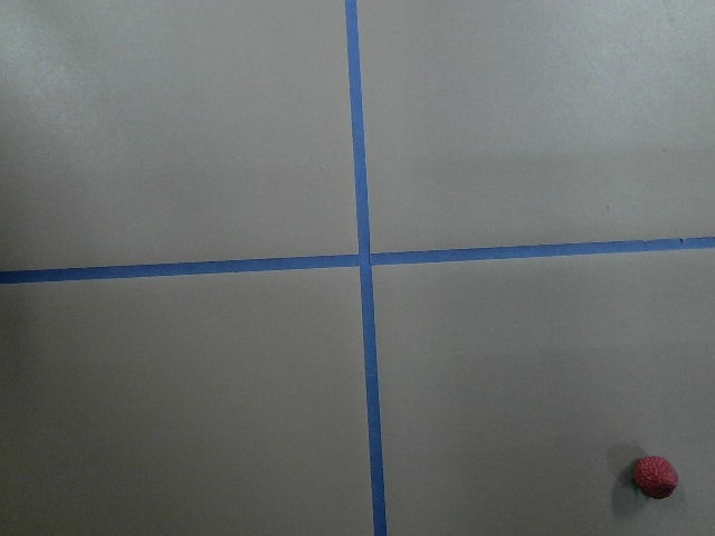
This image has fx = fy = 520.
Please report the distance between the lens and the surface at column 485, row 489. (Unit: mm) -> 409 millimetres.
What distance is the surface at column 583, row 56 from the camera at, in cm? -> 44.5 centimetres.
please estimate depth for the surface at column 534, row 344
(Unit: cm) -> 42.2 centimetres.
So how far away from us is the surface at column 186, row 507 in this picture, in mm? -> 403 millimetres.
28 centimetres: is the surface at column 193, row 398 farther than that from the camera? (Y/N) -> Y.
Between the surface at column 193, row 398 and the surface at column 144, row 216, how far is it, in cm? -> 15.2 centimetres.
